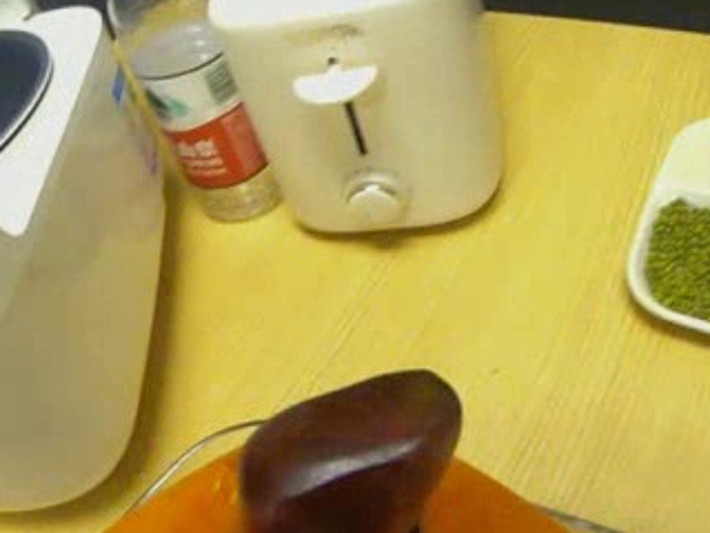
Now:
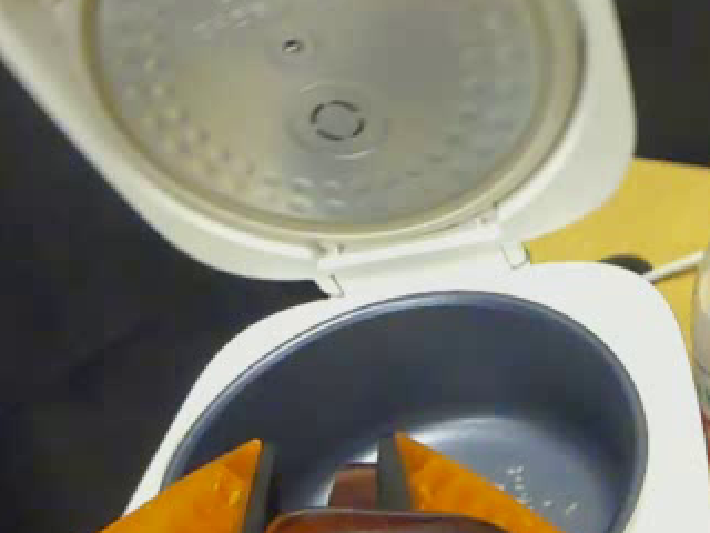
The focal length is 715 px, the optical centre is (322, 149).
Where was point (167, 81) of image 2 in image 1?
out of view
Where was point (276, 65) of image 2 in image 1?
out of view
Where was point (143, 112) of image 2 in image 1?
out of view
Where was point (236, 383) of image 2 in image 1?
out of view
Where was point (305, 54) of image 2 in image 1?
out of view
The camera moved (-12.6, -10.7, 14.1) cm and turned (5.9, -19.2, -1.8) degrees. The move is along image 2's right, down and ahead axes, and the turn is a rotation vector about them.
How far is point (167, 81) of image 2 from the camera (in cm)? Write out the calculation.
Match in image 1: out of view, so can't triangulate
Estimated depth: about 27.2 cm
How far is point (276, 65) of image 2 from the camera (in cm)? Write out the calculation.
Match in image 1: out of view, so can't triangulate
Estimated depth: about 26.2 cm
